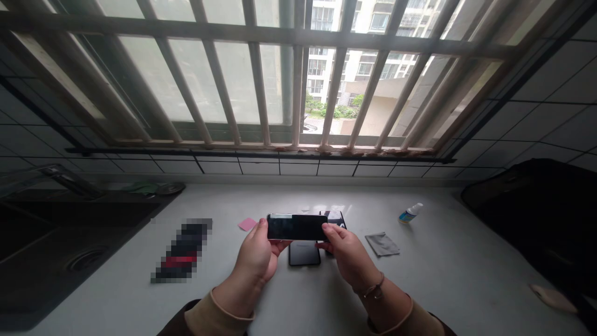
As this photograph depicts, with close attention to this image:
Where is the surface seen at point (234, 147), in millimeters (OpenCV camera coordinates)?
(-241, -101, 527)

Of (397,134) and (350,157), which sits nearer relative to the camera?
(350,157)

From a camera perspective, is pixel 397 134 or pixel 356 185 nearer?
pixel 356 185

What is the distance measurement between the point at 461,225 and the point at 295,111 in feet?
2.38

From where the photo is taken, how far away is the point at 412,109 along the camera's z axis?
654 mm

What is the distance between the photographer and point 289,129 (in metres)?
0.48

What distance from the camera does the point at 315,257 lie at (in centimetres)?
37.0

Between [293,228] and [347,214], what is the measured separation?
0.832 feet

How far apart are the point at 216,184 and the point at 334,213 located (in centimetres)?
48.6

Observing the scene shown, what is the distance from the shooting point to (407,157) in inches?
22.27

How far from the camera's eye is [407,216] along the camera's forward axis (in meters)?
0.46

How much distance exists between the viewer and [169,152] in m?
0.53

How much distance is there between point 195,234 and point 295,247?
0.881 feet

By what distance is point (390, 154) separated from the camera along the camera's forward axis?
54.9 cm

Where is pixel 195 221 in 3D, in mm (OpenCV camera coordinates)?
(-288, 190, 402)

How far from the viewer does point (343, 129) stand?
5.67 metres

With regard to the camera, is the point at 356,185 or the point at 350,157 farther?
the point at 356,185

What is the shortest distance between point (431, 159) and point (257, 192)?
0.70 meters

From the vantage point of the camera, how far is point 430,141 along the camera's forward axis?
0.57m

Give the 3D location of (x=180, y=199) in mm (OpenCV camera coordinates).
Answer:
(-470, 154, 572)

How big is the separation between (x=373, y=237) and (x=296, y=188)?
1.079ft
